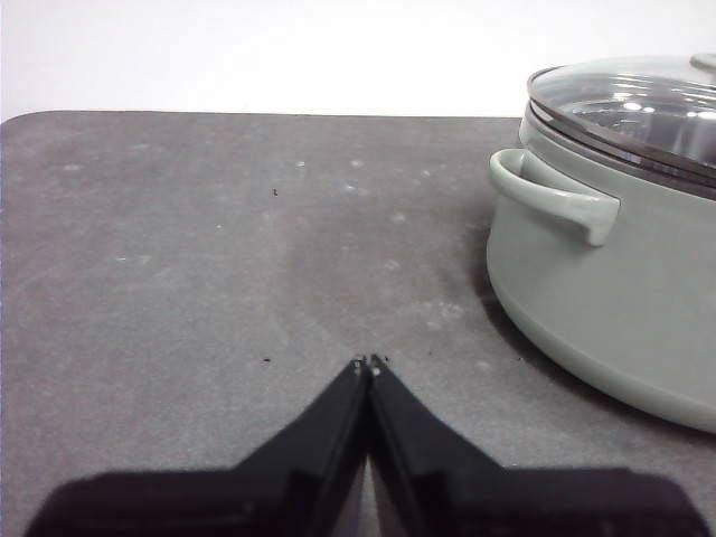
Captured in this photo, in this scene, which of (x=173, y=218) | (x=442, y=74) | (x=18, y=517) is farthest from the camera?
(x=442, y=74)

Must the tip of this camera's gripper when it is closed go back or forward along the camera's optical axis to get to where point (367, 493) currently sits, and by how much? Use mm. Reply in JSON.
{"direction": "forward", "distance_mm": 103}

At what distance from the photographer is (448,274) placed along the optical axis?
39.6cm

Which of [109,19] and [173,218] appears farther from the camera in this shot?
[109,19]

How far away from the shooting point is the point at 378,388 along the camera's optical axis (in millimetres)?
109

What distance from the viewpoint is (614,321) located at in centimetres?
25.0

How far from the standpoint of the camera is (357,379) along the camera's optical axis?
0.112 meters

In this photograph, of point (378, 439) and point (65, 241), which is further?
point (65, 241)

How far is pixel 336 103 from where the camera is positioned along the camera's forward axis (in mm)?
759

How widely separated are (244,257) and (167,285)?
63 mm

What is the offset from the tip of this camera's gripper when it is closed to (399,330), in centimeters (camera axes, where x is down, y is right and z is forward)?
(1.4, 2.2, 20.3)

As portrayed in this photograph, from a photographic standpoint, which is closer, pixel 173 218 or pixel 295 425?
pixel 295 425

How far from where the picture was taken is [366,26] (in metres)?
0.705

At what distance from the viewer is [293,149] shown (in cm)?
62.2

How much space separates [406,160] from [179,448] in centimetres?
43.9

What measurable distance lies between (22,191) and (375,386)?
50.3 cm

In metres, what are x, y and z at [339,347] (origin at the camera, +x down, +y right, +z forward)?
(0.049, -0.017, 0.319)

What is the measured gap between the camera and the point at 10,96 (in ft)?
2.261

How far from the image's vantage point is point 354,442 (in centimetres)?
10.4

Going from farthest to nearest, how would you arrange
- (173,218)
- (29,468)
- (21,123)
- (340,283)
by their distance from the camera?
(21,123)
(173,218)
(340,283)
(29,468)

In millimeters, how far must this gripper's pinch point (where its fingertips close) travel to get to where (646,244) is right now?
162

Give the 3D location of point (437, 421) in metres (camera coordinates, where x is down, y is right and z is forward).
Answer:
(0.028, 0.013, 0.093)

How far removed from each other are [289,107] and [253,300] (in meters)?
0.477

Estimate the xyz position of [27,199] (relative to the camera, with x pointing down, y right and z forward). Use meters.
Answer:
(-0.064, -0.310, 0.467)

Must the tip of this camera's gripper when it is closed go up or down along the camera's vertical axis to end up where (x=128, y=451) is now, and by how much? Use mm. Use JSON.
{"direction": "down", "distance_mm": 62}

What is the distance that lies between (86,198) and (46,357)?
0.741ft

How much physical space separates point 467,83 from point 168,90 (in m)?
0.433
